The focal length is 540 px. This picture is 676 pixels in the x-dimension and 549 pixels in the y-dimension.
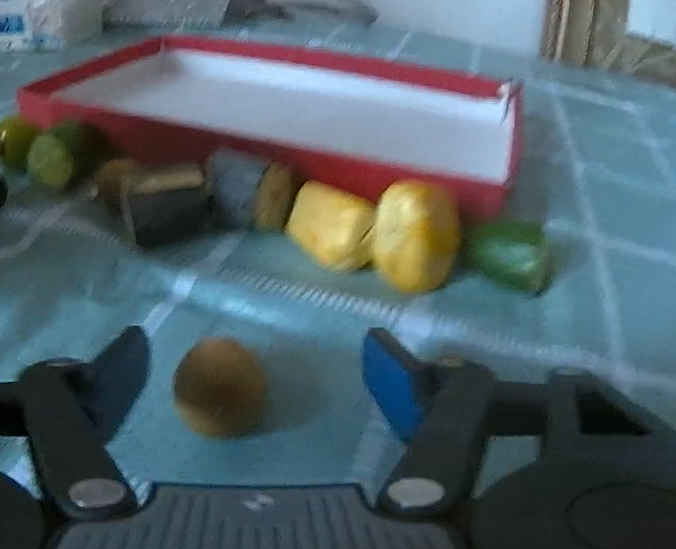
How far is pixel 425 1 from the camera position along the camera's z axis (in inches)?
32.00

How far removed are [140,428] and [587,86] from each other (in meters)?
0.599

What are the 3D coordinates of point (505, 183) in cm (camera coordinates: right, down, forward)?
(7.9, -4.0, 24.2)

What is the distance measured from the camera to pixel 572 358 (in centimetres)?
20.2

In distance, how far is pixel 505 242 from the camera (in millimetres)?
226

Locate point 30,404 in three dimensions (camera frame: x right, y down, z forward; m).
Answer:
(-0.047, 0.022, 0.074)

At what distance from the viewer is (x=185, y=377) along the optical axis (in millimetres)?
148

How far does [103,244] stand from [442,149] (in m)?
0.224

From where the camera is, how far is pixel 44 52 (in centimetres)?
51.1

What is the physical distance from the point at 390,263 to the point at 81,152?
0.180 metres

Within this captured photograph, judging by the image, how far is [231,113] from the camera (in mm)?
376

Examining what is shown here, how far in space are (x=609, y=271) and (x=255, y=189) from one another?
0.598ft

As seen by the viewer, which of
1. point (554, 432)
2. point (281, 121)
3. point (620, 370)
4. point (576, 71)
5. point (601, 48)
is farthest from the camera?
point (601, 48)

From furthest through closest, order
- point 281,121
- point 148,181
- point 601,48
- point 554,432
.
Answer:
point 601,48
point 281,121
point 148,181
point 554,432

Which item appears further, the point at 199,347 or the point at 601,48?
the point at 601,48

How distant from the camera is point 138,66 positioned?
42.3cm

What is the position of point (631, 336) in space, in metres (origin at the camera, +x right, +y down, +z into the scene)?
(0.131, 0.031, 0.216)

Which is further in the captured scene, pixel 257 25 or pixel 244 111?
pixel 257 25

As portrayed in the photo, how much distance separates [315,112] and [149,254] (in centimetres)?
20.6

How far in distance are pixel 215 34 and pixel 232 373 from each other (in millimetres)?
553

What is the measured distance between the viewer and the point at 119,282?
0.213 metres

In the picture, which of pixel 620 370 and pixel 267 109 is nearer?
pixel 620 370

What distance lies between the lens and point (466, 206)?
0.250m
